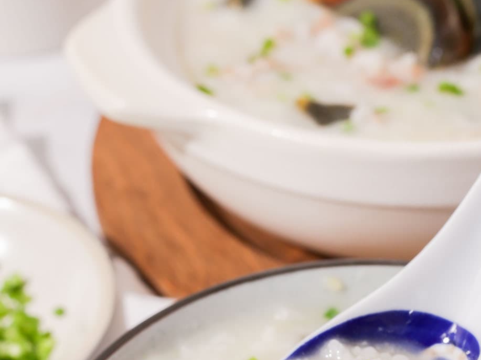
Measured from the camera, the farther of the pot handle at (131, 80) and the white ceramic soup spoon at (476, 251) is the pot handle.
